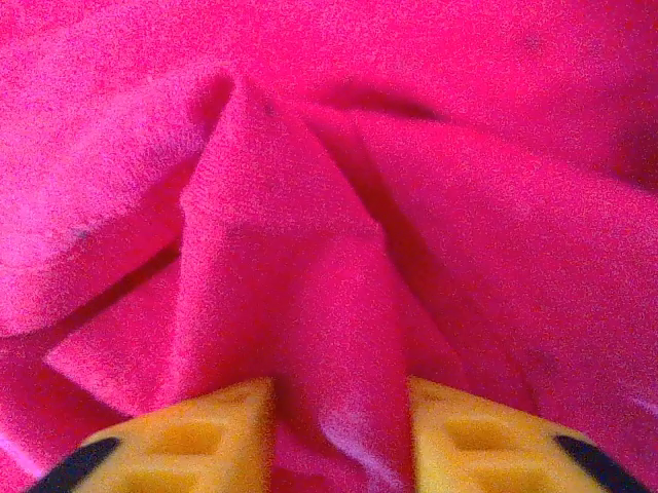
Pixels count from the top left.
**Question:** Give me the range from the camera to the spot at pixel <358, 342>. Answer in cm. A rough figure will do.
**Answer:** About 7 cm

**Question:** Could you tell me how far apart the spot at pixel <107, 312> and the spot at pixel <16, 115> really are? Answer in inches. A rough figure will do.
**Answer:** About 3 in

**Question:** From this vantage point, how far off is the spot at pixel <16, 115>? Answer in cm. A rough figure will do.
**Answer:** About 13 cm

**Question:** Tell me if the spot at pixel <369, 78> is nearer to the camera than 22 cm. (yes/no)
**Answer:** Yes

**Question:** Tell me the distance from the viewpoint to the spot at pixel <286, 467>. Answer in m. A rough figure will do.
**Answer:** About 0.09 m

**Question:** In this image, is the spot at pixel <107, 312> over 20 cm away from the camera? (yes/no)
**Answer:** No

